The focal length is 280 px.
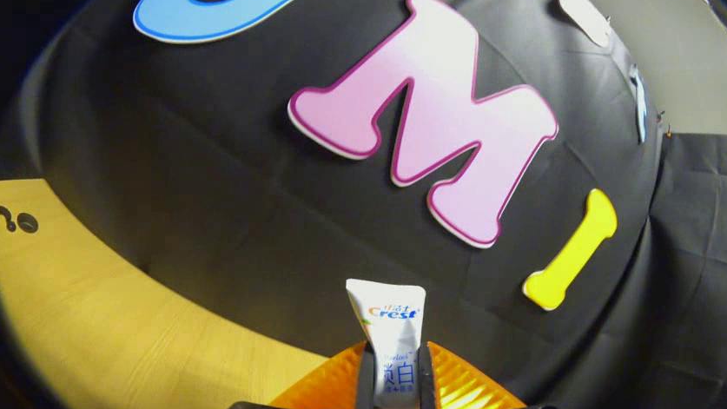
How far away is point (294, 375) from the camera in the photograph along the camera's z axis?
316 millimetres

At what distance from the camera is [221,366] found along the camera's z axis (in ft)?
0.843

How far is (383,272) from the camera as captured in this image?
0.366 meters

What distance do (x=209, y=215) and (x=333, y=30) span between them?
30.0 cm

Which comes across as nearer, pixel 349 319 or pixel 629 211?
pixel 349 319

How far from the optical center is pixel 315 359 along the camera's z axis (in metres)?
0.385

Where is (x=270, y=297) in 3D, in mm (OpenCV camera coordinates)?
(-130, 140, 346)

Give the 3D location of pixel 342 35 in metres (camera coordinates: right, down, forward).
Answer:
(-0.035, -0.243, 0.292)

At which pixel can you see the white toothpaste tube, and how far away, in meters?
[387,337], 0.125 meters

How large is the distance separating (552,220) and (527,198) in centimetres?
9.3

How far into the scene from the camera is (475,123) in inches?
13.96

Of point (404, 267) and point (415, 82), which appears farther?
point (404, 267)

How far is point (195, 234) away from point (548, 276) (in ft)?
1.978

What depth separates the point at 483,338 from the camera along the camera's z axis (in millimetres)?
434

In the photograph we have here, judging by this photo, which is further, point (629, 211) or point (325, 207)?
point (629, 211)

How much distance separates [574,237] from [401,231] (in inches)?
15.26

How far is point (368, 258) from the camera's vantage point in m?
0.357

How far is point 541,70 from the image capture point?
0.375 m
